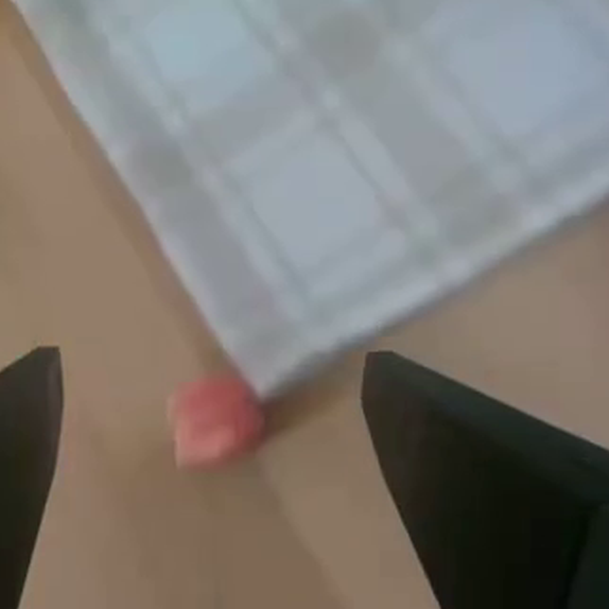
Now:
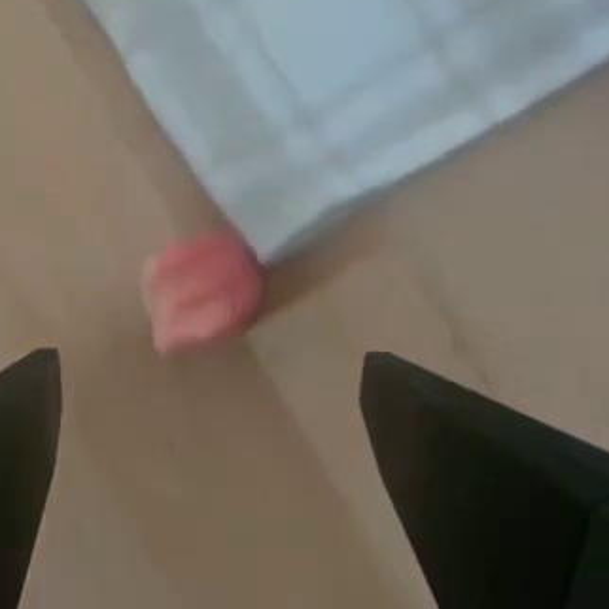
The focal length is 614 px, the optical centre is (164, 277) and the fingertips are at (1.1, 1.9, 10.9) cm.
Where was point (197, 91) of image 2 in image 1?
[210, 263]
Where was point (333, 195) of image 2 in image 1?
[314, 343]
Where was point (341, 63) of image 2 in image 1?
[325, 236]
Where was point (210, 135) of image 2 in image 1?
[220, 294]
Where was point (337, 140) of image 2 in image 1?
[320, 300]
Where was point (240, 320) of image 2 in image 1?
[244, 442]
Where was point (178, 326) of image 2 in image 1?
[194, 446]
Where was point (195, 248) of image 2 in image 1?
[206, 386]
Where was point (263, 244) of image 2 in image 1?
[259, 382]
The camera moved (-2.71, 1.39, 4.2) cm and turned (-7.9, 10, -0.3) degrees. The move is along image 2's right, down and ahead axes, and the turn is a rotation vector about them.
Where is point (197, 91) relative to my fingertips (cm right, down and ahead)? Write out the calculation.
In image 1: (210, 263)
Lens distortion: small
Without the rotation = (210, 263) rotated by (7.9, -10, 0.3) degrees = (103, 177)
Parallax in x = 103 - 197 = -94 px
Pixels from centre = 103 - 164 = -61 px
Depth = (focal length * move right - pixels from centre * move ahead) / parallax = (614 * (-2.71) - (-61) * 4.2) / (-94) = (-1663.94 - (-256.2)) / (-94) = -1407.74 / (-94) = 15.0 cm
Right of the camera = (x - centre x) * depth / focal length = (197 - 164) * 15.0 / 614 = 0.8 cm
Down from the camera = (y - centre y) * depth / focal length = (91 - 277) * 15.0 / 614 = -4.5 cm
From the fingertips = (right, down, depth) - fingertips = (0.8, -4.5, 15.0) - (1.1, 1.9, 10.9) = (-0.3, -6.4, 4.1) cm
Between the fingers? no
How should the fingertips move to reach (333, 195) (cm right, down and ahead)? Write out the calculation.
In image 1: (314, 343)
Lens distortion: small
Without the rotation = (314, 343) rotated by (7.9, -10, 0.3) degrees = (203, 258)
Parallax in x = 203 - 333 = -130 px
Pixels from centre = 203 - 164 = 39 px
Depth = (focal length * move right - pixels from centre * move ahead) / parallax = (614 * (-2.71) - 39 * 4.2) / (-130) = (-1663.94 - 163.8) / (-130) = -1827.74 / (-130) = 14.1 cm
Right of the camera = (x - centre x) * depth / focal length = (333 - 164) * 14.1 / 614 = 3.9 cm
Down from the camera = (y - centre y) * depth / focal length = (195 - 277) * 14.1 / 614 = -1.9 cm
From the fingertips = (right, down, depth) - fingertips = (3.9, -1.9, 14.1) - (1.1, 1.9, 10.9) = (2.8, -3.8, 3.2) cm
Between the fingers? no
